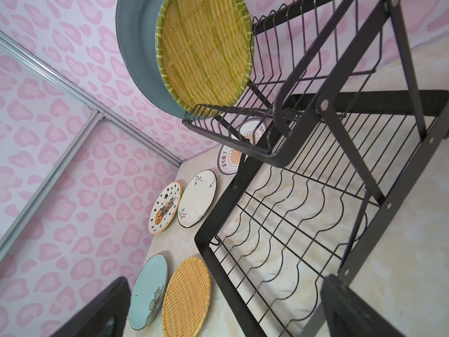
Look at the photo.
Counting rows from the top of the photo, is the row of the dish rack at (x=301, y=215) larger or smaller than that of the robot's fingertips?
smaller
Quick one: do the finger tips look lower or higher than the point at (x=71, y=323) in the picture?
higher
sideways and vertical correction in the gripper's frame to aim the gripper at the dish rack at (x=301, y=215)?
14.8 centimeters right, 13.7 centimeters down
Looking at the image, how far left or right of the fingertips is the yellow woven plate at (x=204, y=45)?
2.6 centimeters left
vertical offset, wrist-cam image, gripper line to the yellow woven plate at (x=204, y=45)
12.1 centimeters up
